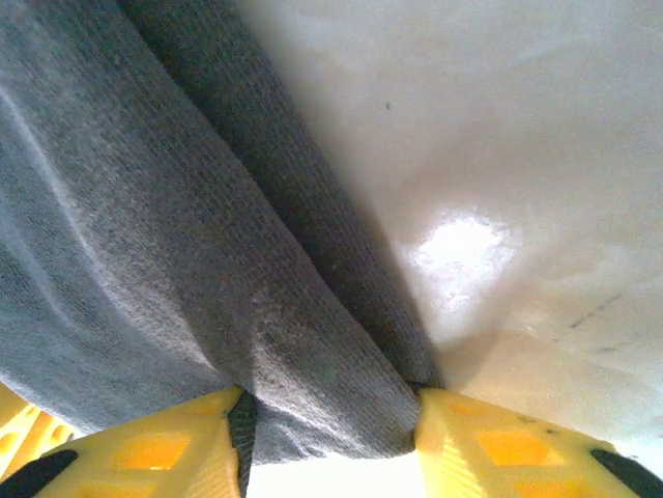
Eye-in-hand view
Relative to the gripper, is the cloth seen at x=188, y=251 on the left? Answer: yes
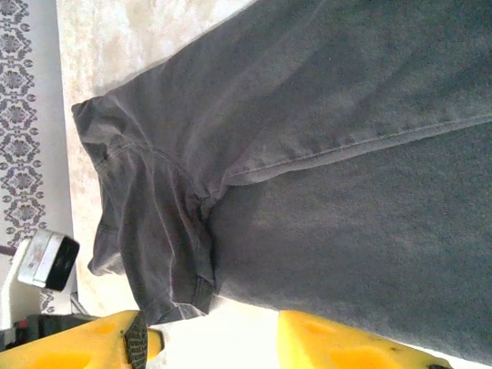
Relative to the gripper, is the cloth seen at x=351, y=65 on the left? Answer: no
